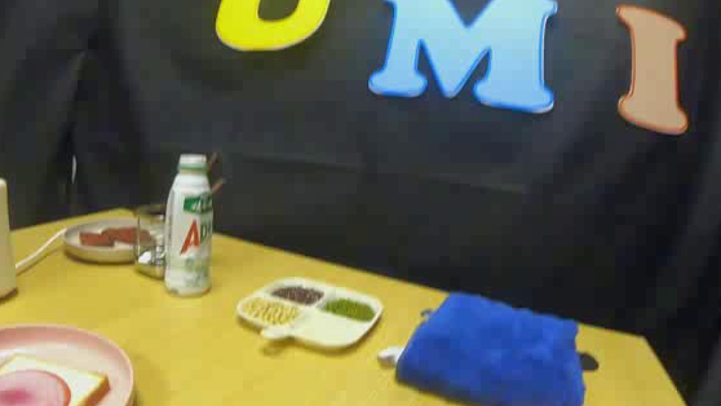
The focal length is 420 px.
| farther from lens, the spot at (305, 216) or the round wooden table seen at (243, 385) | the spot at (305, 216) |
